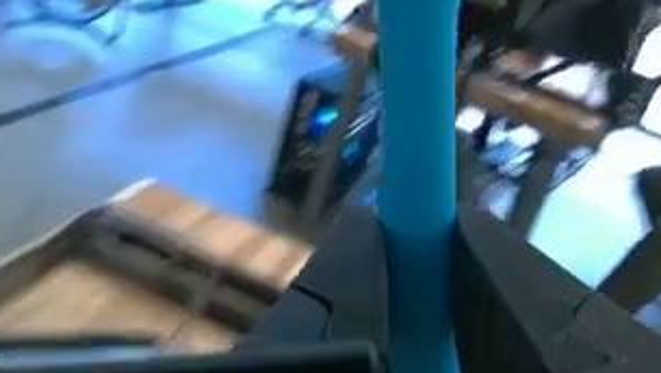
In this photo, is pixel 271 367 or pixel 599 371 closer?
pixel 271 367

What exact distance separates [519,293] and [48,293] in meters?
0.637

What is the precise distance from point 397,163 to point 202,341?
585 millimetres

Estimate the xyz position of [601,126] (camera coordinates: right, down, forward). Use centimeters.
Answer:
(69.1, -15.2, 174.6)

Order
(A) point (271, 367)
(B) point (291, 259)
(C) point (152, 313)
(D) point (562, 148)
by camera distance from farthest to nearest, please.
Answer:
(D) point (562, 148) > (B) point (291, 259) > (C) point (152, 313) > (A) point (271, 367)

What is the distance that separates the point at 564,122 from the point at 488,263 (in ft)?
5.674

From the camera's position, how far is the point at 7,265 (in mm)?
634

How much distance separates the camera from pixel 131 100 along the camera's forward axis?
3.182 metres

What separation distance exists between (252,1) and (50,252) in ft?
13.757

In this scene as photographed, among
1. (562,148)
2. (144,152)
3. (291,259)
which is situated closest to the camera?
(291,259)

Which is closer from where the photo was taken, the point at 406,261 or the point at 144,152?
the point at 406,261

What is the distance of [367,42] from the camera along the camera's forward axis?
1.812 metres

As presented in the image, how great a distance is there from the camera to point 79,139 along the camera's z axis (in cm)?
275.1

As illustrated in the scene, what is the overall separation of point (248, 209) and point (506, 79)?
1.139 meters

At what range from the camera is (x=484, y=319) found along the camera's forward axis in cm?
8.0

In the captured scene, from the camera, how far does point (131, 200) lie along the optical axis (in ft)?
2.667

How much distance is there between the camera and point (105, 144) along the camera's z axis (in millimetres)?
2768

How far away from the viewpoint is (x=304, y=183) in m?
2.649

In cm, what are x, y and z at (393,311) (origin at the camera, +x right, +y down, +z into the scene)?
(0.6, 1.2, 7.2)

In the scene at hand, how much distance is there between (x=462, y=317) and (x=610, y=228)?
3.407 metres

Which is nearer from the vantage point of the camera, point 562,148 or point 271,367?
point 271,367

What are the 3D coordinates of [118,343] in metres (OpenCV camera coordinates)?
(-0.169, 0.124, 0.585)

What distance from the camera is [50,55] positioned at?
3378mm
